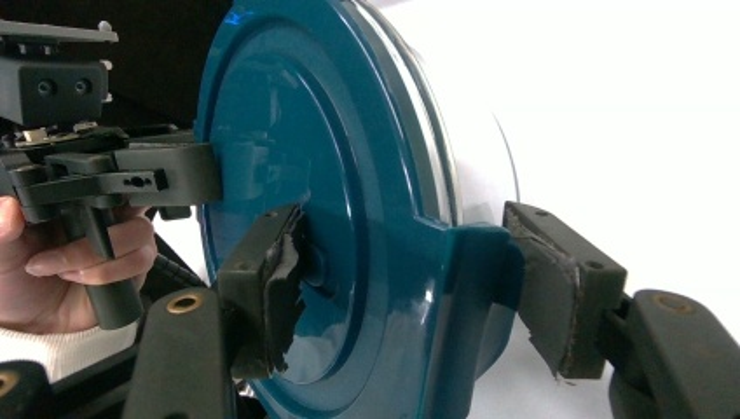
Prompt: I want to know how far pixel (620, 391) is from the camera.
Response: 0.063 m

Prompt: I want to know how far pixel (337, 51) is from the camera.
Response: 0.082 m

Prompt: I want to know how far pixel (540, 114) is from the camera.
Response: 0.166 m

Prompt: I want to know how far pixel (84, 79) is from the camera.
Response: 0.203 m

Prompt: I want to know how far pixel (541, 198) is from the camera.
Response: 0.155 m

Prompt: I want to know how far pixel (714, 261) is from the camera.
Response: 0.114 m

